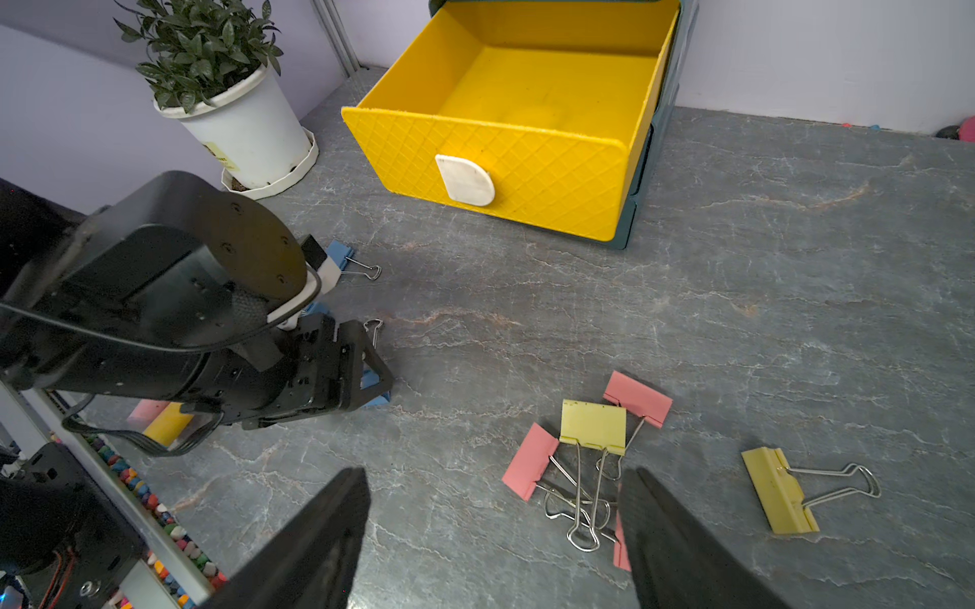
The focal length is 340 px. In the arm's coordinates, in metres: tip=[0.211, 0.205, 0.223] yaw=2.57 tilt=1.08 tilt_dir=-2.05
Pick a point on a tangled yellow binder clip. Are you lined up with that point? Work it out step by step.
Tangled yellow binder clip: pixel (592, 427)
Going straight down, the gripper lands at: (535, 532)
Error right in the image ≈ 0.051 m
Error up in the image ≈ 0.066 m
Image right, in the arm's axes = (cos(yaw), sin(yaw)) = (cos(2.57), sin(2.57)) = (-0.841, 0.541)
Image up, in the arm's axes = (-sin(yaw), cos(yaw)) = (-0.541, -0.841)
Move = error right × image right + error up × image up = 0.051 × (-0.841, 0.541) + 0.066 × (-0.541, -0.841) = (-0.079, -0.028) m
New position = tip + move = (0.211, 0.205) + (-0.079, -0.028) = (0.132, 0.177) m
Distance to move = √((-0.079)² + (-0.028)²) = 0.084 m
Lined up (within 0.02 m)? 0.084 ≥ 0.02, so no
